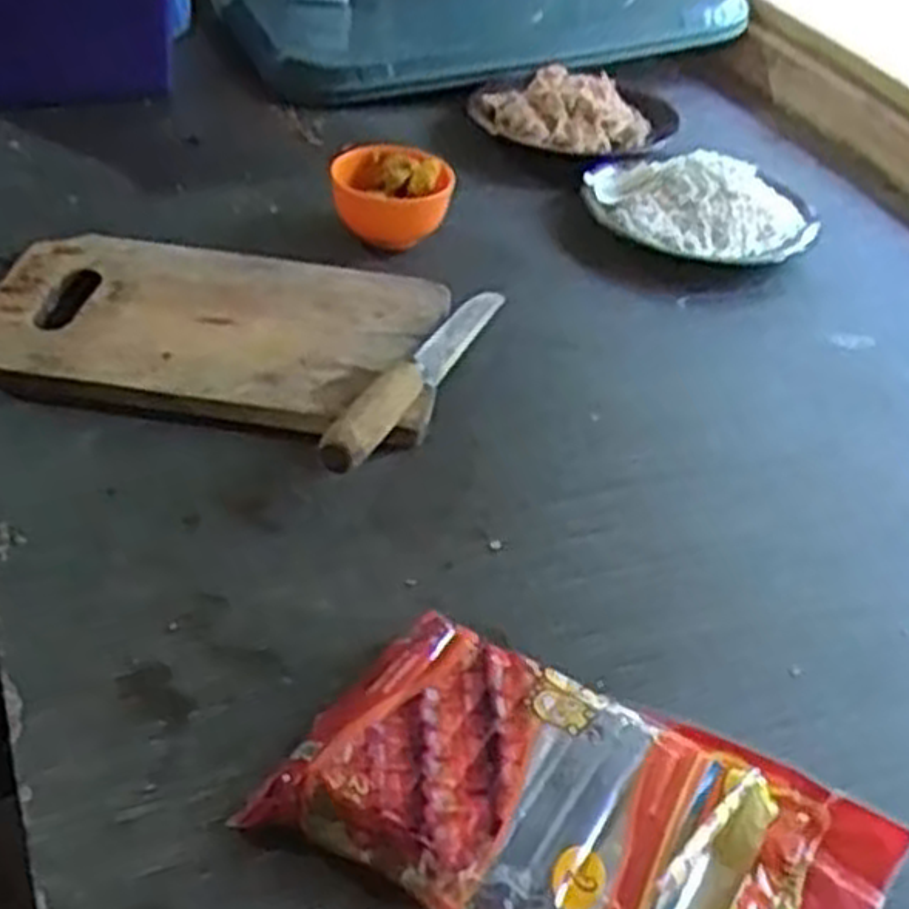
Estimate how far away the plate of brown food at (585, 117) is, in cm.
100.6
